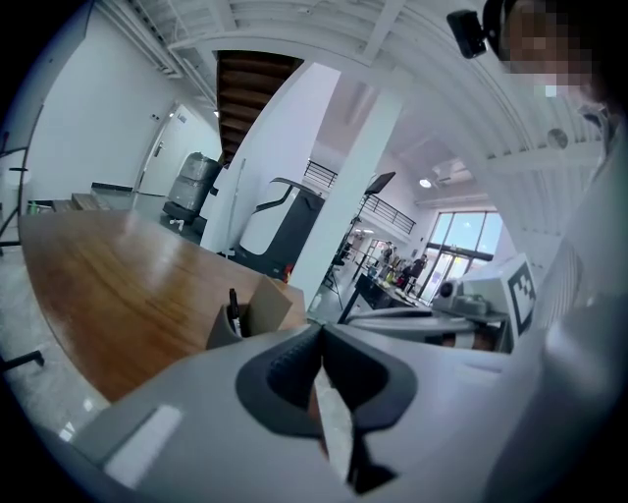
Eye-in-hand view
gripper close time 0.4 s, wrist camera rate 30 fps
Could you estimate how far the point at (402, 179) is from the camera, in m? Format: JSON
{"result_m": 6.33}
Would the point at (416, 236) be farther from the viewpoint than the point at (417, 150)? Format: JSON
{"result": true}
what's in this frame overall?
A fisheye view past a dark gripper of a bright, white-walled workspace with a brown table, a staircase, a white pillar and large windows at the far end.
Taking 12 m as the threshold, is the point at (337, 138) beyond it from the camera? Format: JSON
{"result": false}
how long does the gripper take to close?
The gripper close time is 0.4 s.
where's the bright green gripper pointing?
The gripper is black, not green.
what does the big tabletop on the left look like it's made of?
It looks like wood with a glossy finish.
Depth estimate for the nearby pen holder located at (262, 308), please. Use m. Format: JSON
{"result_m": 0.23}
